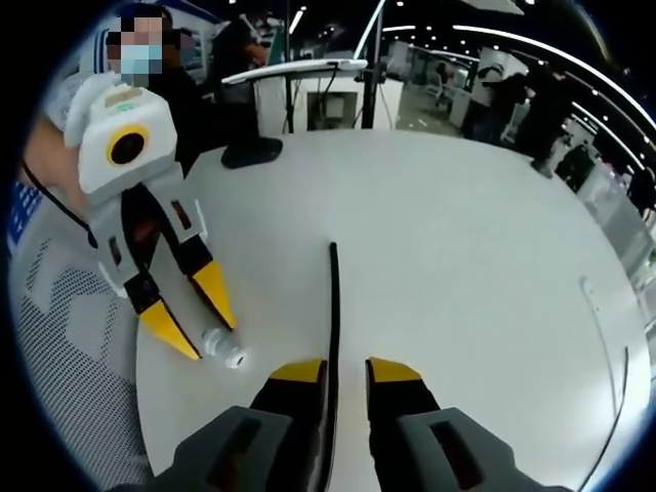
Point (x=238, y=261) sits 7.2 in from the camera.
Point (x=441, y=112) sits 123.9 in from the camera.
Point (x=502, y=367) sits 4.9 in from the camera.
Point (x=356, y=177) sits 10.7 in from the camera.
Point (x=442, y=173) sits 11.9 in from the camera.
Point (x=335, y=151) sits 12.6 in from the camera.
